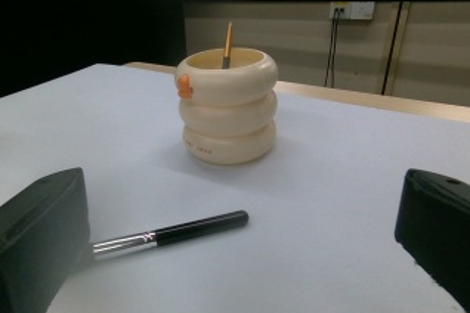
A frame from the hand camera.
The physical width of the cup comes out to 10cm.
